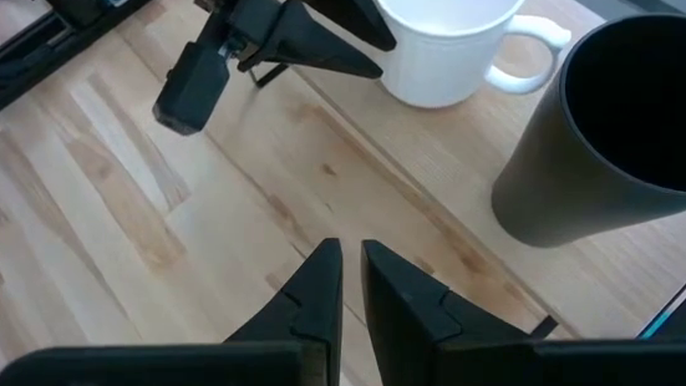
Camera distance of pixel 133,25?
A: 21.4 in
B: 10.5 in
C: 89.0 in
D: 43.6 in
A
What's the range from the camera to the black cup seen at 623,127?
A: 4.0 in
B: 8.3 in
B
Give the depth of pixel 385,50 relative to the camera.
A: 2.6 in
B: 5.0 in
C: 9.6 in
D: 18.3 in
C
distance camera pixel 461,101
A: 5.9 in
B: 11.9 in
B
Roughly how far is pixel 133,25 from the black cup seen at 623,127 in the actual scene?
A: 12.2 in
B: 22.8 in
B
